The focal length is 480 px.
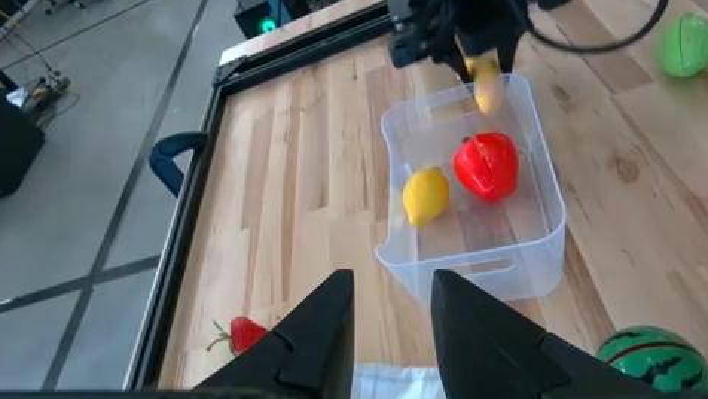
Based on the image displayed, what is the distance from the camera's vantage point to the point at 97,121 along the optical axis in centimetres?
362.2

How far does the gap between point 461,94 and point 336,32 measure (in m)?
0.370

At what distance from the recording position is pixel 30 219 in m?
2.997

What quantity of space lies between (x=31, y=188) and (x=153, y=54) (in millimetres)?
1498

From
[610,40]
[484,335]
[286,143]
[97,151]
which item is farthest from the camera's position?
[97,151]

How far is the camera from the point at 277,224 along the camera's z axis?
0.571 m

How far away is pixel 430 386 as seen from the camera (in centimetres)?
35.5

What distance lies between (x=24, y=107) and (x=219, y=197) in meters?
4.319

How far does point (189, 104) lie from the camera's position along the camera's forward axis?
3.163 metres

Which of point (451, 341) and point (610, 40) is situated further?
point (610, 40)

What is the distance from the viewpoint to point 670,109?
45.2 cm

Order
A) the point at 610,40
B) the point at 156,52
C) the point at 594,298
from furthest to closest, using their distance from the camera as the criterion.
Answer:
the point at 156,52, the point at 610,40, the point at 594,298

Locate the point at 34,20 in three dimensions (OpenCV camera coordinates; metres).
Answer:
(-3.928, -2.203, 5.952)

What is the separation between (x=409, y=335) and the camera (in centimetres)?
40.6

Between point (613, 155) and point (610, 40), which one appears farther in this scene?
point (610, 40)

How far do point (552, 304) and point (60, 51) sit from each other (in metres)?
6.100

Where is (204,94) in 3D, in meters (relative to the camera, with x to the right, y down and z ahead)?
(-0.980, -0.685, 3.176)

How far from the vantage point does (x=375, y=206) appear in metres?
0.527

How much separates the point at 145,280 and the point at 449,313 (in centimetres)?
226.4

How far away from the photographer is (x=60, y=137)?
12.200ft

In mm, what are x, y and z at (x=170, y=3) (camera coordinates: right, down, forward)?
(-1886, -2005, 4980)

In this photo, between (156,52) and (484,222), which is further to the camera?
(156,52)

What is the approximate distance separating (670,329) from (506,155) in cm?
19.1
